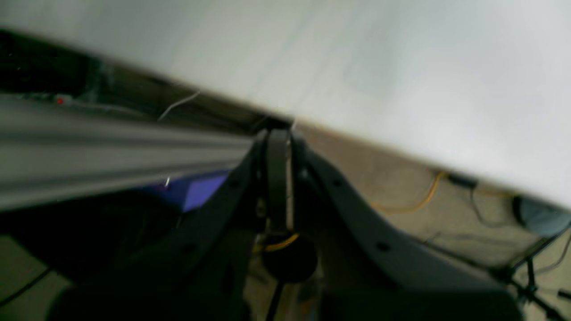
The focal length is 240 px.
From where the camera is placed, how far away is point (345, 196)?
0.07m

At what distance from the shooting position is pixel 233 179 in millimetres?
85

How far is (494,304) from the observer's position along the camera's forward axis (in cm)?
3.8

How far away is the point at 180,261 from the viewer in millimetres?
53

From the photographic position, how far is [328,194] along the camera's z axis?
76mm

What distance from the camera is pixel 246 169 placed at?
0.09 metres

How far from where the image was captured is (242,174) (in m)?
0.09

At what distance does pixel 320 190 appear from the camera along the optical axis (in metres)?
0.08

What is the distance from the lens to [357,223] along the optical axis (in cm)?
6.5
